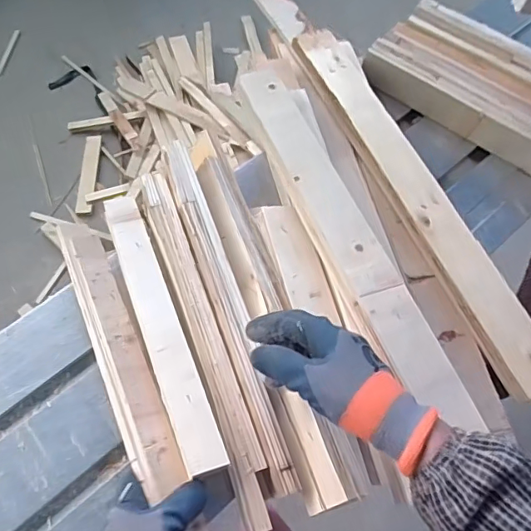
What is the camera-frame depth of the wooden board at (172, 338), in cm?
55.7
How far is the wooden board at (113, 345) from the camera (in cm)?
55.3
